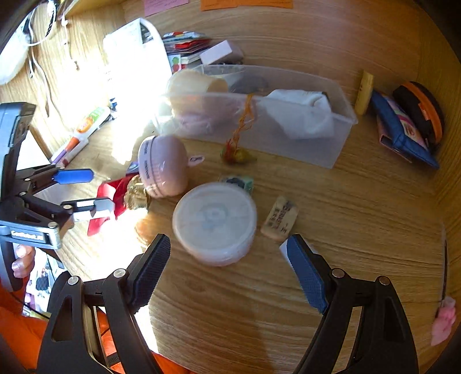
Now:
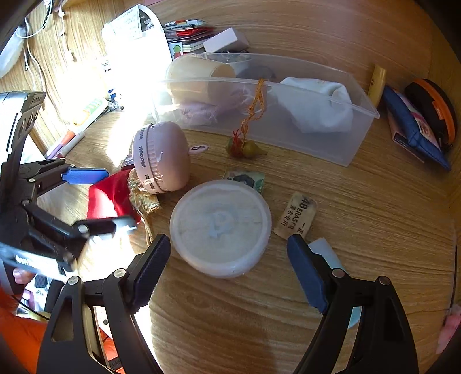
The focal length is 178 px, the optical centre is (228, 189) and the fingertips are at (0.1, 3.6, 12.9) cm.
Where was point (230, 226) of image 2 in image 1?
[222, 220]
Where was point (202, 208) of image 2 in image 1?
[199, 206]
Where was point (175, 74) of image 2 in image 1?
[174, 88]
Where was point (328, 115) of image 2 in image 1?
[310, 124]
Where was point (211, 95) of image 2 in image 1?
[207, 107]
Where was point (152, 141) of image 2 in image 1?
[156, 152]
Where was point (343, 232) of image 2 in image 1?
[324, 227]
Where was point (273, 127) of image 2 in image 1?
[262, 135]
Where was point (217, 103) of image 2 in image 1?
[212, 114]
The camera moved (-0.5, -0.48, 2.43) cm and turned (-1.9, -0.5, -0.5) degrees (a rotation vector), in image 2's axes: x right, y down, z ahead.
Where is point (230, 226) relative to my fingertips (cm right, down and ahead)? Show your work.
Same point in image 1: (222, 220)
Lens distortion: small
With the camera's turn undone = (222, 220) rotated by (1.9, 0.5, 0.5) degrees = (223, 214)
Parallax in y = 214 - 226 = -12 px
Pixels from centre = 214 - 189 = 25 px
Depth = (focal length * move down - pixels from centre * move ahead) / parallax = (178 * (-0.48) - 25 * 2.43) / (-12) = (-85.44 - 60.75) / (-12) = -146.19 / (-12) = 12.2 cm
Right of the camera = (x - centre x) * depth / focal length = (230 - 228) * 12.2 / 178 = 0.1 cm
Down from the camera = (y - centre y) * depth / focal length = (226 - 189) * 12.2 / 178 = 2.5 cm
Offset = (right, down, depth) - fingertips = (0.1, 2.5, 12.2) - (0.1, 3.6, 12.9) = (0.0, -1.1, -0.7) cm
Would closing now pinch that exact spot? maybe
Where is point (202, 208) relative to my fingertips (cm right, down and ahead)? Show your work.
Same point in image 1: (199, 206)
Lens distortion: small
With the camera's turn undone = (199, 206) rotated by (1.9, 0.5, 0.5) degrees = (201, 200)
Parallax in y = 200 - 208 = -8 px, too small to triangulate
Depth: about 12.4 cm
Right of the camera = (x - centre x) * depth / focal length = (202 - 228) * 12.4 / 178 = -1.8 cm
Down from the camera = (y - centre y) * depth / focal length = (208 - 189) * 12.4 / 178 = 1.3 cm
Offset = (right, down, depth) - fingertips = (-1.8, 1.3, 12.4) - (0.1, 3.6, 12.9) = (-1.9, -2.3, -0.5) cm
Would closing now pinch that exact spot? no
